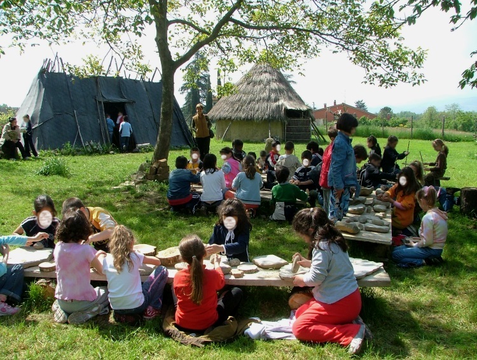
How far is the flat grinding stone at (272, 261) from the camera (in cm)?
423.0
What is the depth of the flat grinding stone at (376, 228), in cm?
545.3
